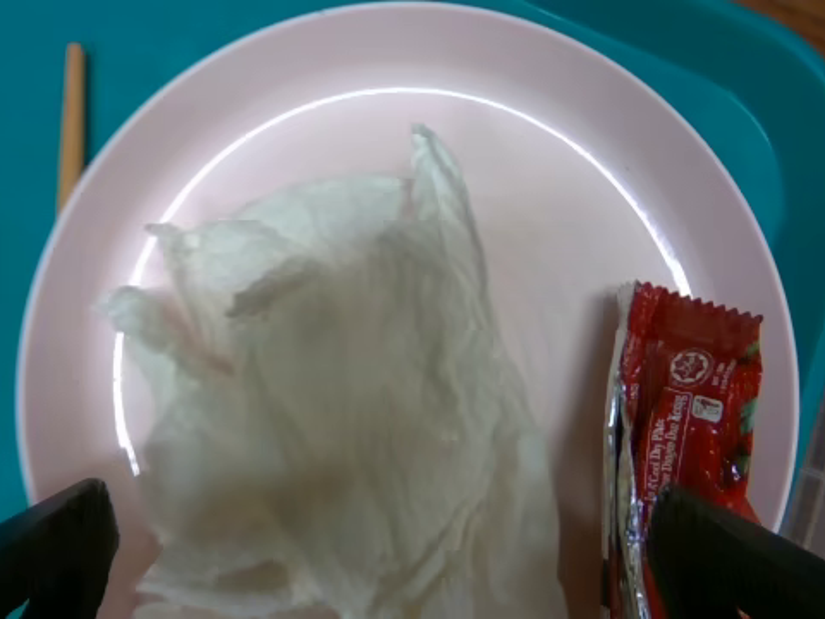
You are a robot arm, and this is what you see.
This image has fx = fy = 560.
Prompt: What direction, left or right, puts the gripper in line with the plate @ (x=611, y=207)?
Response: right

Prompt: What direction, left or right, puts the gripper in line with the teal tray @ (x=745, y=79)?
Response: right

Prompt: Is the teal tray @ (x=745, y=79) still farther away than 66 mm along the line the tool tip is pointing?
Response: yes

Prompt: Operator here: in the gripper camera, should I jog up or down to aim at the plate?
Response: up

Prompt: The plate — how far ahead of the fingertips along the approach axis, in mm?
Response: approx. 83 mm

Prompt: In the gripper's frame of reference, is the teal tray @ (x=745, y=79) up or down from the jaws' axis, and how much, in mm?
Response: up: 64 mm

